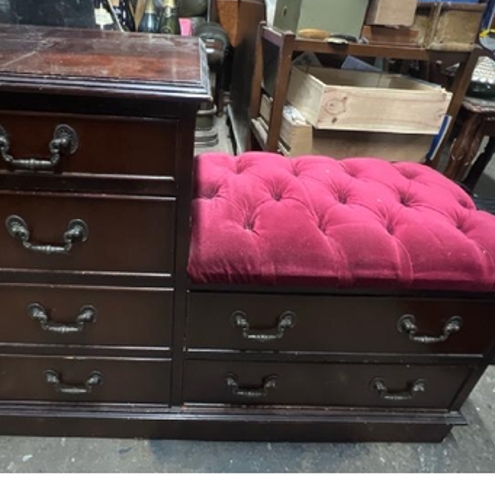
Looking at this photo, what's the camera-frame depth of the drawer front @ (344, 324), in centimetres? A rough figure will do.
about 70 cm
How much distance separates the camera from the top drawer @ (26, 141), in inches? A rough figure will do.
about 22 in
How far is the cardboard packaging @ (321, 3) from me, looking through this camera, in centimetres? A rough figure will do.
about 107 cm
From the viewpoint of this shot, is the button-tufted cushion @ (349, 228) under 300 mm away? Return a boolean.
false
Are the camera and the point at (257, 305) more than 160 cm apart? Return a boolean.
false
